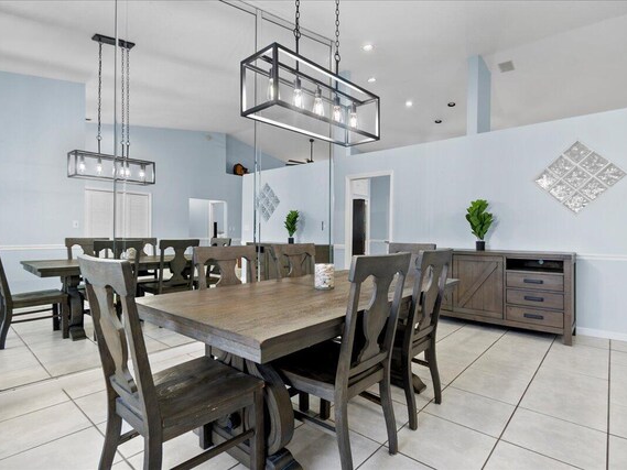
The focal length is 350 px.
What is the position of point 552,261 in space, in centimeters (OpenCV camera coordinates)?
(268, 30, 380)

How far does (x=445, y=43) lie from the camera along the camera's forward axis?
431 centimetres

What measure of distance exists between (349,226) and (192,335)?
457 cm

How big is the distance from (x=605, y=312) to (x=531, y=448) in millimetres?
2624

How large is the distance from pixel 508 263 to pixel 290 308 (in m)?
3.13

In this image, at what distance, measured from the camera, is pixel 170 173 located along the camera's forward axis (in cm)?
307

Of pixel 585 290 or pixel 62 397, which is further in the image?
pixel 585 290

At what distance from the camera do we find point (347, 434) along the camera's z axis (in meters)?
1.54

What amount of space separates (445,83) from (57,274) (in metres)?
5.67

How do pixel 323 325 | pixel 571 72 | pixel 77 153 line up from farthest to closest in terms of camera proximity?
1. pixel 571 72
2. pixel 77 153
3. pixel 323 325

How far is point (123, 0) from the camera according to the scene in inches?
117

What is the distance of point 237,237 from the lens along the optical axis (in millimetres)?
3451

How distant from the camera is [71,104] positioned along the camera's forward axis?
260 centimetres

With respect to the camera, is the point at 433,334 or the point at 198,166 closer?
the point at 433,334

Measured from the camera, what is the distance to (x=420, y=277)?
6.30 feet

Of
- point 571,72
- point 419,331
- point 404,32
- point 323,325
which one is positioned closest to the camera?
point 323,325

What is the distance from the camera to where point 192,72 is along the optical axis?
3745 millimetres

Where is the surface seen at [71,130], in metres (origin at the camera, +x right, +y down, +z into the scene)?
(-1.74, -0.75, 2.55)

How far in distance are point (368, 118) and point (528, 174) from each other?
8.11ft

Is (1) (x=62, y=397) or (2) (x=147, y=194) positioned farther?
(2) (x=147, y=194)

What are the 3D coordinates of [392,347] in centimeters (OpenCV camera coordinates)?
(46, 64, 197)

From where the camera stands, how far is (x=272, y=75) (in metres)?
2.03

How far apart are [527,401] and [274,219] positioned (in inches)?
125
